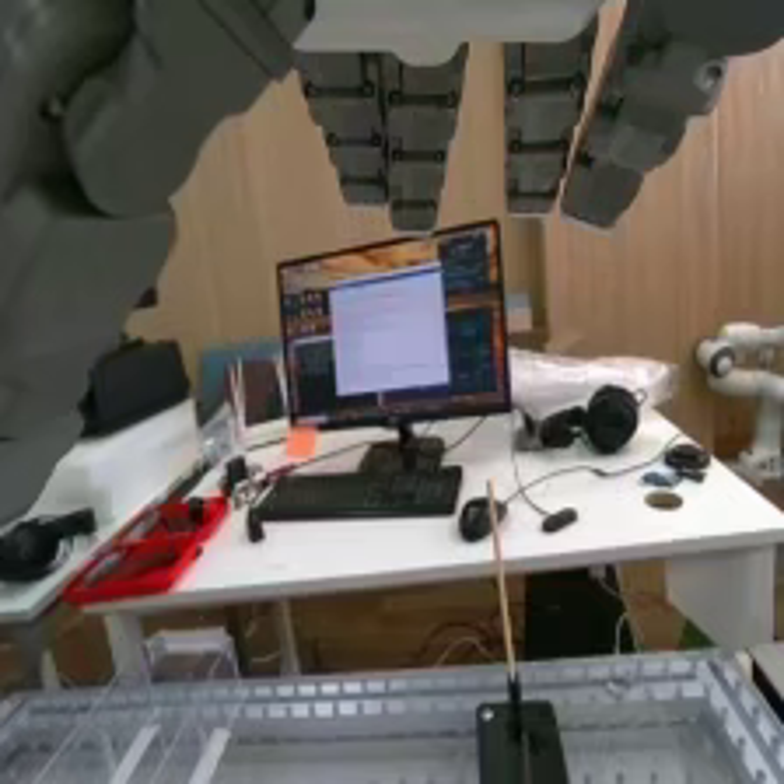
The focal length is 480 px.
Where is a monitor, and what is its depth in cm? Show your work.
Position in the image: (397, 334)
Opposite edges: (286, 339), (502, 318)
Size in pixels = sqrt((502 - 286)^2 + (339 - 318)^2) = 217 px
Physical size ≈ 50.7 cm
Distance = focal length * physical size / size in pixels = 480 * 50.7 / 217 = 112.1 cm
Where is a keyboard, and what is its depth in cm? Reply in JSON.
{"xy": [435, 495], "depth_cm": 93.1}
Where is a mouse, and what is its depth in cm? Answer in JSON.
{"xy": [474, 519], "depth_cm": 80.9}
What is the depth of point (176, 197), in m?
2.690
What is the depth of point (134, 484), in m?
1.154
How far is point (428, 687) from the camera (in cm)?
46.5
